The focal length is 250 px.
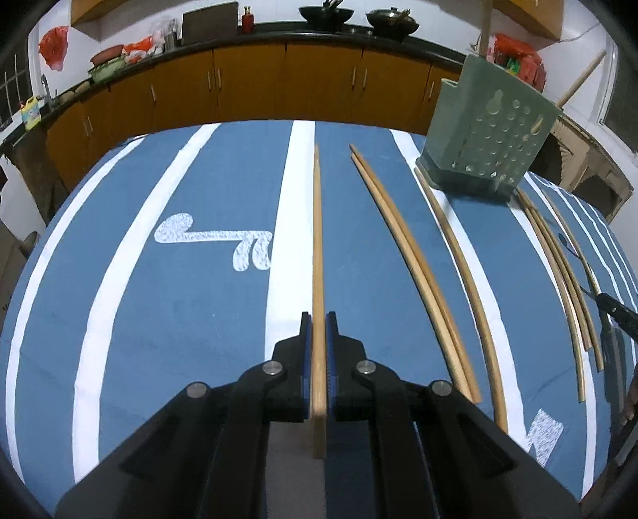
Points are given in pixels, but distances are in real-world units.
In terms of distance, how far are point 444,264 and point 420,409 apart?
12.2 centimetres

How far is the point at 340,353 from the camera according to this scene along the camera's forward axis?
0.090 metres

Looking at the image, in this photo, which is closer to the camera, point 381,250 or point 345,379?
point 345,379

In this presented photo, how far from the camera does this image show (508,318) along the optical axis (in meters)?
0.137

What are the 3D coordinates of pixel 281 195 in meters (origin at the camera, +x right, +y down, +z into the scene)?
(-0.030, -0.053, 0.194)

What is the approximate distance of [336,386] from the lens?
0.242 feet

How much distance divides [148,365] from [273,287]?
0.090 m

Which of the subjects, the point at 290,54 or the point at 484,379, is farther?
the point at 290,54

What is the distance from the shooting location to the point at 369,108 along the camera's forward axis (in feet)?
3.764

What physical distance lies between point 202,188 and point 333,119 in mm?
1263

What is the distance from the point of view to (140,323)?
0.386 ft

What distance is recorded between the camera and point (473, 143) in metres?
0.176

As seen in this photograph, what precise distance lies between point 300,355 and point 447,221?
16.6 cm

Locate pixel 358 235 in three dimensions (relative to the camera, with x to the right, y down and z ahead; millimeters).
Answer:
(28, -18, 173)

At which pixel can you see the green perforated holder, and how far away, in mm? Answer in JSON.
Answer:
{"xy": [484, 132], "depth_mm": 164}

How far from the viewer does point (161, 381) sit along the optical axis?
0.100m

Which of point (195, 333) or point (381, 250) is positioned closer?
point (195, 333)

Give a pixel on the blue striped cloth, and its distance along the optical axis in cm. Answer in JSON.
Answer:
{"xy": [199, 303], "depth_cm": 13.1}

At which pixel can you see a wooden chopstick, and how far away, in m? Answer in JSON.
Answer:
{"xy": [318, 248], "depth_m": 0.162}

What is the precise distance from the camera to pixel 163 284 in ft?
0.446
